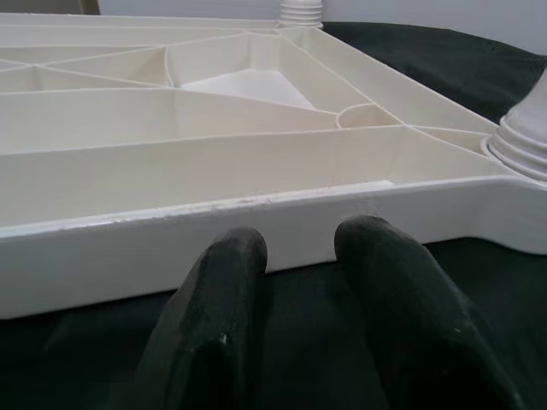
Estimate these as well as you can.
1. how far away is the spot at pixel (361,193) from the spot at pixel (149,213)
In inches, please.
Best guess: 2.6 inches.
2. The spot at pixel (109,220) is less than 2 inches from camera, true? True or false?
False.
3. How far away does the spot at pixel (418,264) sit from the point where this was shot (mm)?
Approximately 68 millimeters.
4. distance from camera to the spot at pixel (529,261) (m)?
Its depth is about 0.142 meters.
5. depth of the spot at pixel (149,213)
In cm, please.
About 9.6 centimeters.
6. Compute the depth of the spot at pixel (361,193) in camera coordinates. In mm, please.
I'd estimate 112 millimeters.
